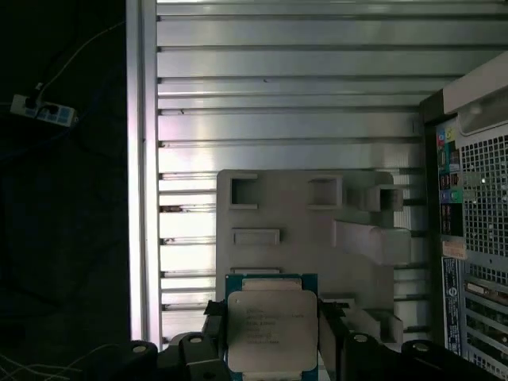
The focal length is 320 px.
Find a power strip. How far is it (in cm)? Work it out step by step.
Position in the image: (64, 117)
Opposite edges: (11, 103), (76, 119)
Size in pixels = √((76 - 11)² + (119 - 103)²) = 67 px
True size ≈ 24.1 cm
Depth = focal length · true size / size in pixels = 320 · 24.1 / 67 = 115.1 cm
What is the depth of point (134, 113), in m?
0.382
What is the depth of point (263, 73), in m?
0.391
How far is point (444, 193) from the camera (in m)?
0.365
